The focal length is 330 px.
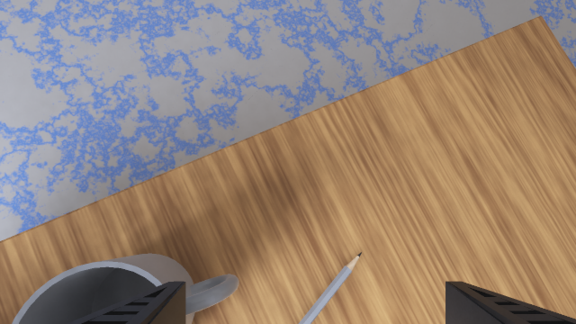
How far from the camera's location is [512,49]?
1.401 ft

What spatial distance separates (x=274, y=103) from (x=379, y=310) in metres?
0.797

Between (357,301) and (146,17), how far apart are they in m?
1.038

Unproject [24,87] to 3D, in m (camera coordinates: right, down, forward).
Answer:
(-0.718, -0.203, 0.902)

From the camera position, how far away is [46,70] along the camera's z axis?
923mm

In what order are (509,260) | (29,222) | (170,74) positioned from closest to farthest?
1. (509,260)
2. (29,222)
3. (170,74)

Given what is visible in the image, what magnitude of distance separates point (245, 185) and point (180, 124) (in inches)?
27.94

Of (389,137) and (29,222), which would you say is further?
(29,222)

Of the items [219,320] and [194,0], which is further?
[194,0]

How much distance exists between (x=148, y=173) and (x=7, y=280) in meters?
0.671

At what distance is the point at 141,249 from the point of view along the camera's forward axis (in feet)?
0.950

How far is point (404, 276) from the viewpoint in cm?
33.0

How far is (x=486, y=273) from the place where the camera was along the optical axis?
1.144 feet

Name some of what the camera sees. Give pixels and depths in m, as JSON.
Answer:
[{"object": "pencil", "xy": [329, 292], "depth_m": 0.304}, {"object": "mug", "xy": [117, 286], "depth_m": 0.276}]

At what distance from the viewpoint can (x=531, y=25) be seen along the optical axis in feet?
1.455

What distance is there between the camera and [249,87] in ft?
3.382

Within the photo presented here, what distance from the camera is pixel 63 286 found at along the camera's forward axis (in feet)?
0.638

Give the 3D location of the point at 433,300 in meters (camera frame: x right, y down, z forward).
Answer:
(0.145, 0.138, 0.331)
